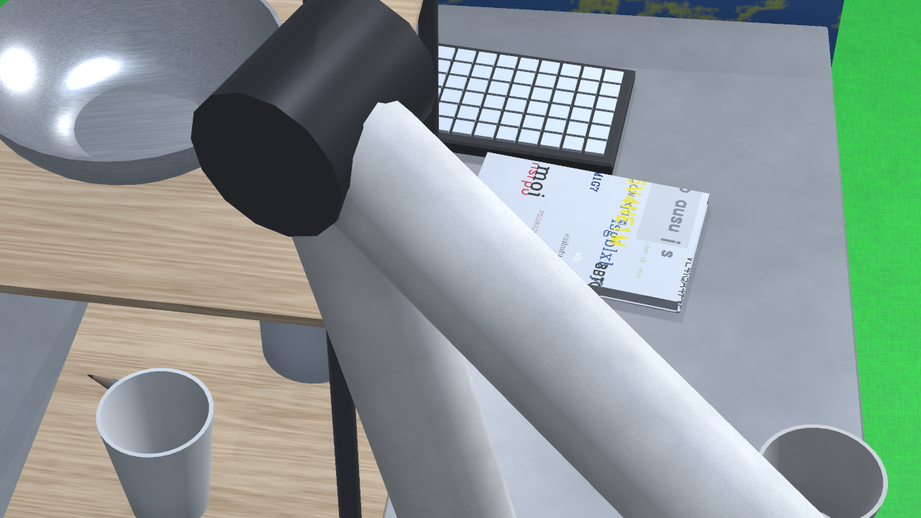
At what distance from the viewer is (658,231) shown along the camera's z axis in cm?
146.3

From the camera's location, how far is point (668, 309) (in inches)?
55.82

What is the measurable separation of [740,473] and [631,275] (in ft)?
2.338

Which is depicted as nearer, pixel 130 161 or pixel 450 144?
pixel 130 161

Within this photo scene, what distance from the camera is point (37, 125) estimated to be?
1.083 metres

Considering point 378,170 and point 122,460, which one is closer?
point 378,170

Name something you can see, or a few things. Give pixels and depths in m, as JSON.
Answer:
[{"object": "cup", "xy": [158, 426], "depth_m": 1.266}, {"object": "book", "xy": [606, 226], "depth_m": 1.467}]

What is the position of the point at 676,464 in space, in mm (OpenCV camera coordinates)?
(86, 81, 719)

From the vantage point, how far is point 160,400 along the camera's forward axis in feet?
4.107

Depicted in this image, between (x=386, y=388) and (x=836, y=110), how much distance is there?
5.948ft

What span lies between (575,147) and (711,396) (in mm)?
276

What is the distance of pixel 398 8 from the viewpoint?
3.884ft

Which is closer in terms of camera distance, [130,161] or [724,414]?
[130,161]

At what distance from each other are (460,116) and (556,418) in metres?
0.841

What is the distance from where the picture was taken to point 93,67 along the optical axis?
44.26 inches

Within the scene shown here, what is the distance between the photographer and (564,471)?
1306 mm

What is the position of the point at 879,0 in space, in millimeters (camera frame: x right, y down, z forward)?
(632, -390, 2738)

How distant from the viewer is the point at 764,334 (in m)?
1.401
